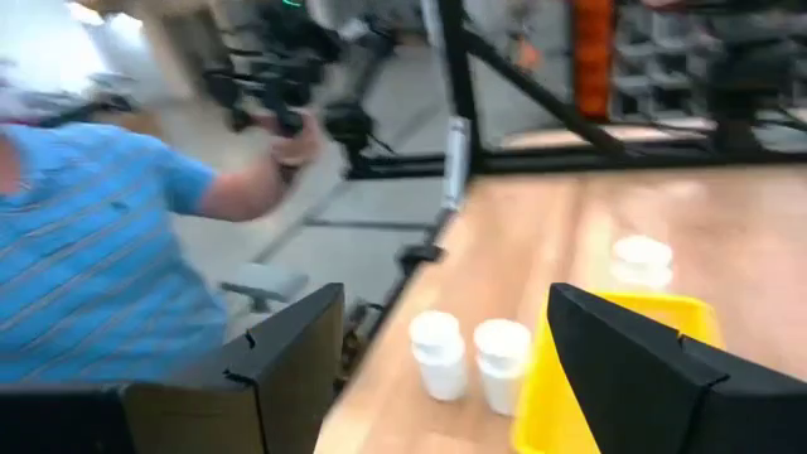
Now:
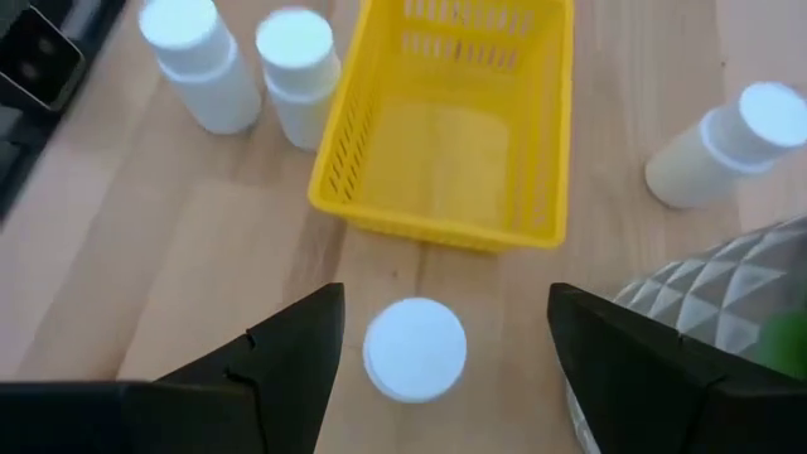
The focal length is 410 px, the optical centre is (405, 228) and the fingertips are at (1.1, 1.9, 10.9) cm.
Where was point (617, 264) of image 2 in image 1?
out of view
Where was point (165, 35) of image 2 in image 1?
[424, 336]
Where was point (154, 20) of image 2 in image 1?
[418, 328]
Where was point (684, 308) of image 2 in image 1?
out of view
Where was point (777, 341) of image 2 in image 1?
out of view
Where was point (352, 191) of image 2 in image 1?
[545, 448]
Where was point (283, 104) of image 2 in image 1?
[489, 379]
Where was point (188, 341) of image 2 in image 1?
out of view
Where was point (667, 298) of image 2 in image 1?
out of view
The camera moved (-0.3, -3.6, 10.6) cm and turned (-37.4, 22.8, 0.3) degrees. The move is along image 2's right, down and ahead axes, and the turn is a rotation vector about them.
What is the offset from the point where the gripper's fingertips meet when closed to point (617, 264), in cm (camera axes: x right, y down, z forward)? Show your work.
In image 1: out of view, so can't triangulate
Depth ≈ 23.8 cm
Right of the camera = (x − centre x) × depth ÷ focal length = (617 − 405) × 23.8 ÷ 410 = 12.3 cm
Down from the camera = (y − centre y) × depth ÷ focal length = (264 − 228) × 23.8 ÷ 410 = 2.1 cm
Offset = (right, down, depth) − fingertips = (12.3, 2.1, 23.8) − (1.1, 1.9, 10.9) = (11.2, 0.2, 12.9) cm
Between the fingers? no
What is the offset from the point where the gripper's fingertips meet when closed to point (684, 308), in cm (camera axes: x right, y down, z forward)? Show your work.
In image 1: out of view, so can't triangulate
Depth ≈ 13.4 cm
Right of the camera = (x − centre x) × depth ÷ focal length = (684 − 405) × 13.4 ÷ 410 = 9.1 cm
Down from the camera = (y − centre y) × depth ÷ focal length = (308 − 228) × 13.4 ÷ 410 = 2.6 cm
Offset = (right, down, depth) − fingertips = (9.1, 2.6, 13.4) − (1.1, 1.9, 10.9) = (8.0, 0.7, 2.5) cm
Between the fingers? no
